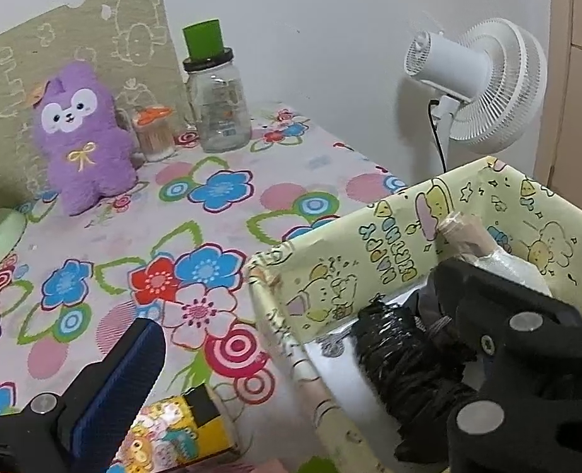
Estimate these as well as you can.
Query: camera distance: the surface at (232, 320) less than the surface at (97, 107)? (yes/no)
Result: Yes.
Query: Guess how far the surface at (308, 289) is from the lens.
Result: 23.7 cm.
Query: How much is the distance from the surface at (308, 289) to the surface at (34, 205)?
Result: 54.9 cm.
Query: The surface at (34, 205) and the surface at (314, 241): which one is nearer to the camera?
Result: The surface at (314, 241).
Query: Tell which is farther away: the surface at (320, 204) or the surface at (80, 433).
Result: The surface at (320, 204).
Query: Compute the norm of the vector from the surface at (80, 433) to the surface at (320, 204).
Result: 36.3 cm.
Query: How far is the surface at (314, 241) located from the surface at (97, 107)?
Result: 43.7 cm.
